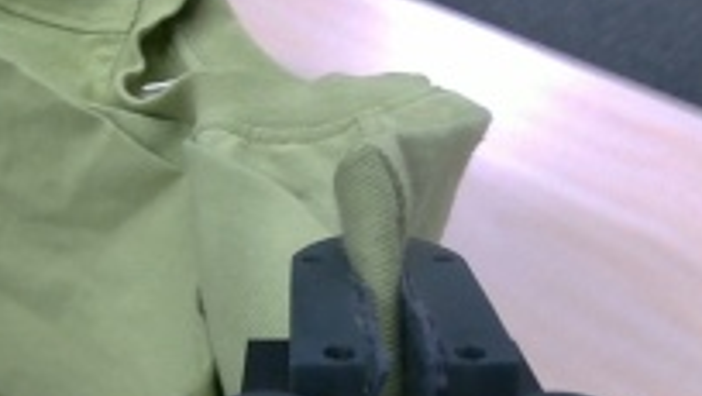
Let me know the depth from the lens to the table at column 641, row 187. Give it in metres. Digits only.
0.343

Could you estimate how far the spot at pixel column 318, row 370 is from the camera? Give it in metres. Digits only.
0.078

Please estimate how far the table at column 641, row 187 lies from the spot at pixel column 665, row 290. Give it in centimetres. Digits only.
5.7

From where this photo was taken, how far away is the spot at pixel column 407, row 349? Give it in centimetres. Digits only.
9.1

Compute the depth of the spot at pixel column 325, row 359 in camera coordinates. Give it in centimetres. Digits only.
7.9

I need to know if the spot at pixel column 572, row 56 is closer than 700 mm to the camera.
No.

